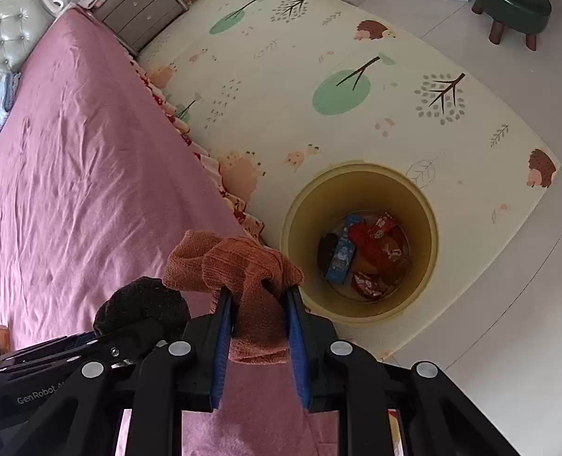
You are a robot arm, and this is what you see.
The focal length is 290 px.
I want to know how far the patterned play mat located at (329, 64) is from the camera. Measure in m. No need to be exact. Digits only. 0.87
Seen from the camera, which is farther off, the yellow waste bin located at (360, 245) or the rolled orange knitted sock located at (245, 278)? yellow waste bin
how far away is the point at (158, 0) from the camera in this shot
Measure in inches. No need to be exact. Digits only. 44
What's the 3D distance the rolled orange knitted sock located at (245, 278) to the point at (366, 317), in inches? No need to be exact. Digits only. 15
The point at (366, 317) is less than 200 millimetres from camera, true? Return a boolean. False
